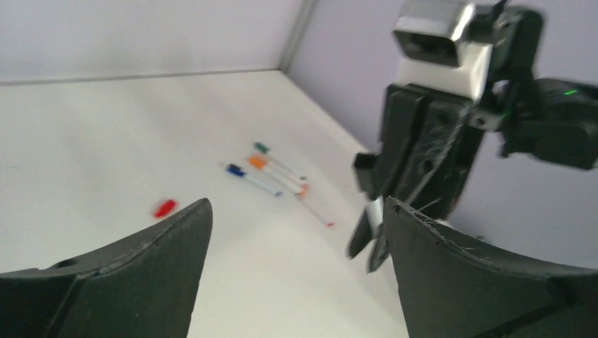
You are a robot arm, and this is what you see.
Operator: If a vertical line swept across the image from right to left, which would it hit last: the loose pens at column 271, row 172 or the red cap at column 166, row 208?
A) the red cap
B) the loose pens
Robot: A
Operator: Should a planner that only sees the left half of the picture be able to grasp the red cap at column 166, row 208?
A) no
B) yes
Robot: B
